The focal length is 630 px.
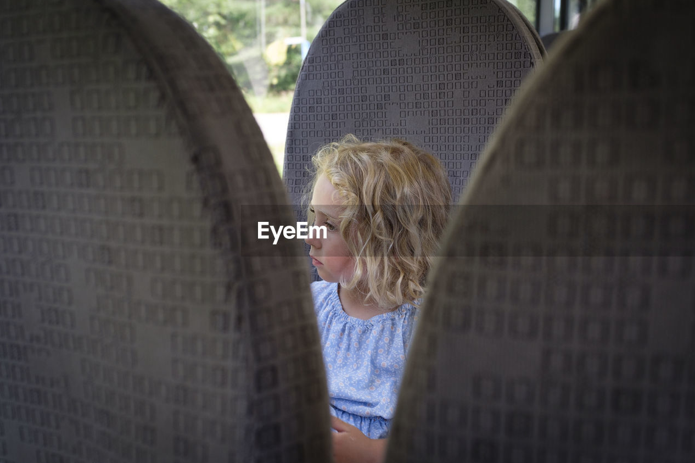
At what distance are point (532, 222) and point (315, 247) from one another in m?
0.89

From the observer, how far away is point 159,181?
35 centimetres

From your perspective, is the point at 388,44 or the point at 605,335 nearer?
the point at 605,335

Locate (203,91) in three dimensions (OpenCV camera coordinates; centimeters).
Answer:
(-8, -8, 35)

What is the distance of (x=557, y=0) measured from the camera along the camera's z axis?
311 centimetres

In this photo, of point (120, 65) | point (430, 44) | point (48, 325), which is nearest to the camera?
point (120, 65)

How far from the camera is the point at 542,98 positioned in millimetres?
291

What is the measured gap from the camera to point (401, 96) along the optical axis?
41.8 inches

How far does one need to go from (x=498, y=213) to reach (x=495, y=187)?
0.01m

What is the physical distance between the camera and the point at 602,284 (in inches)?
11.8

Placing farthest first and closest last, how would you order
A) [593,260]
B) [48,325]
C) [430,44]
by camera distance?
[430,44] > [48,325] > [593,260]

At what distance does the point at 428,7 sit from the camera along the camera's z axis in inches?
39.4

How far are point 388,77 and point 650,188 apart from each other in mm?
810

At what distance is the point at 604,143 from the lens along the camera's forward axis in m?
0.29

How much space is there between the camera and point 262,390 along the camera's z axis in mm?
352

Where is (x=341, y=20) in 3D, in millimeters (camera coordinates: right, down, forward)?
(-11, -356, 1065)

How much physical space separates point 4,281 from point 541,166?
0.36 metres

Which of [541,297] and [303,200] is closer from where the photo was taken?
[541,297]

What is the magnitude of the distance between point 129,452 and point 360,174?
0.79 meters

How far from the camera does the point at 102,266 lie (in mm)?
387

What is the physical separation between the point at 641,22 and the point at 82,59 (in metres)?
0.30

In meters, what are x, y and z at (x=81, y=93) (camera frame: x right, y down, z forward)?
(-0.16, -0.08, 0.37)

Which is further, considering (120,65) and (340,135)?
(340,135)
